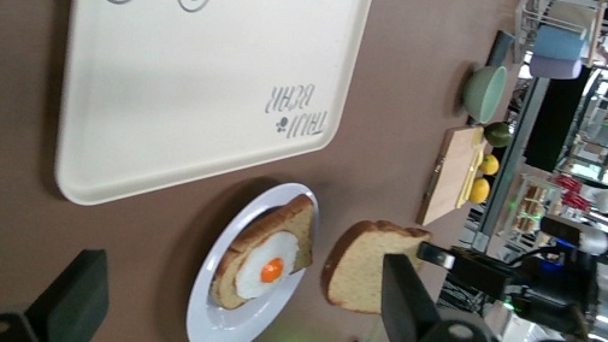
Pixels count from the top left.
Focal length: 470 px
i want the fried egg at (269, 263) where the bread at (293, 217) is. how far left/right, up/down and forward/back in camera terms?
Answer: 2.8 centimeters right; 5.1 centimeters up; 0.8 centimeters forward
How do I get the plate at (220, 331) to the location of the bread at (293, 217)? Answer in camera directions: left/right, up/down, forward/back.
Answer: 8.3 centimeters right; 13.1 centimeters up; 0.6 centimeters forward
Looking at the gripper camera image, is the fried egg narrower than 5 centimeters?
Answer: no
